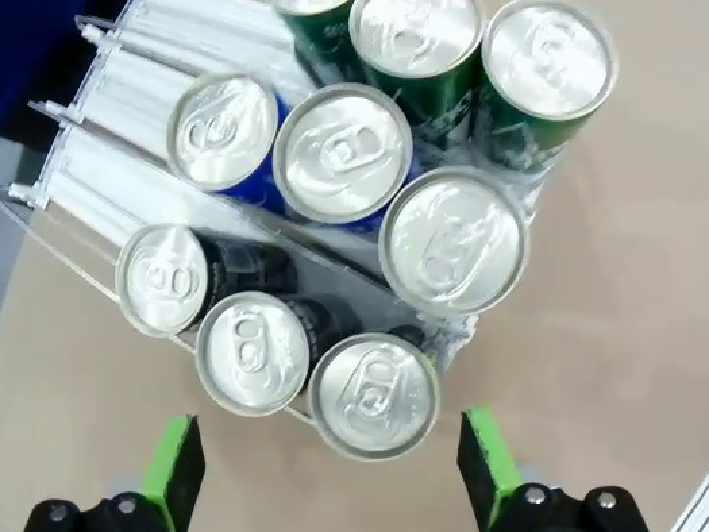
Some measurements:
### What's the distance between the point at (114, 450) and the point at (30, 421)?
A. 0.110 m B. 0.075 m
A.

### how about the point at (365, 141), is it farther than 0.3 m from the camera
A. Yes B. No
B.

### the depth at the point at (114, 450)?
A. 0.590 m B. 0.982 m C. 1.637 m D. 0.354 m
D.

### Let me know whether the point at (81, 519) is farther from the camera than 0.05 m.
A. Yes B. No
A.

### Does the point at (280, 34) or the point at (420, 411) sit farther from the camera?
A. the point at (280, 34) B. the point at (420, 411)
A.

### How far is the point at (420, 411) located from the point at (191, 319)?
A. 0.105 m B. 0.305 m C. 0.179 m D. 0.520 m
A.

